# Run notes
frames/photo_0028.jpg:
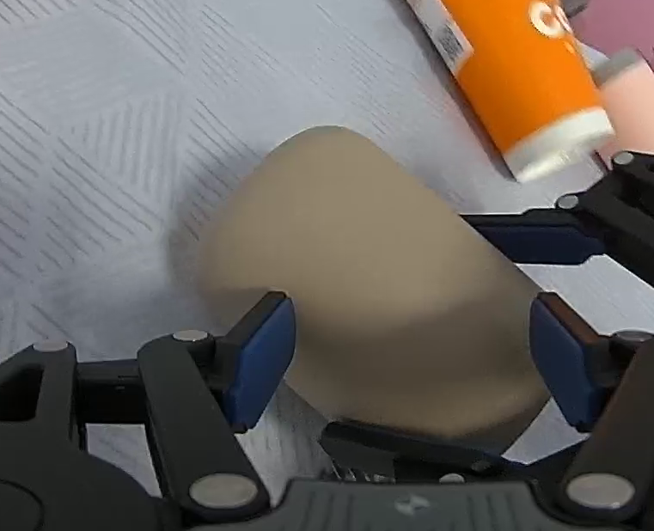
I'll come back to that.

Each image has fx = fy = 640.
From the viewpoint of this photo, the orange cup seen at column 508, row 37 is 300 mm away.
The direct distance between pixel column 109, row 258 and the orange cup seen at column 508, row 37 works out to 220 mm.
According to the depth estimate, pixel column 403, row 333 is 159 mm from the camera.
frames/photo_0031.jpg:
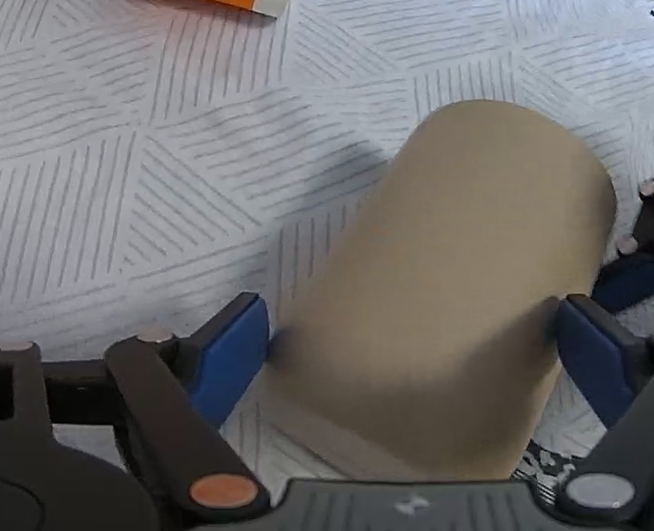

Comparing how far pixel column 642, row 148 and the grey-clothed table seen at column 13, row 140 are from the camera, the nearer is the grey-clothed table seen at column 13, row 140.
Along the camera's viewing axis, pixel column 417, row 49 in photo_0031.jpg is 276 mm out.
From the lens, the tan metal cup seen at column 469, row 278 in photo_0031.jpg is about 152 mm away.
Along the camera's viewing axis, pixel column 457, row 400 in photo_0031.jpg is 140 mm out.
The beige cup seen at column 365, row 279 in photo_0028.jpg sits 162 mm from the camera.
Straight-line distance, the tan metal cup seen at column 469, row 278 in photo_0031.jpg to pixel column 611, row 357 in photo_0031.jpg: 46 mm.
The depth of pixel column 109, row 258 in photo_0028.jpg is 210 mm.
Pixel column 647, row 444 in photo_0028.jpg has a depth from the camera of 69 mm.
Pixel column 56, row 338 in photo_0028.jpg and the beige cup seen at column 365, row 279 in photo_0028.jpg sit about 102 mm from each other.
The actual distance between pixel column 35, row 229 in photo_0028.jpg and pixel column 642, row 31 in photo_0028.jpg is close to 960 mm.
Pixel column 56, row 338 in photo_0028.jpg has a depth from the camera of 190 mm.
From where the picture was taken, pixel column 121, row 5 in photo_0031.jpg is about 250 mm away.
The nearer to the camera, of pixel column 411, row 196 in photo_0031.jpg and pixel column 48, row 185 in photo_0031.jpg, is pixel column 411, row 196 in photo_0031.jpg.
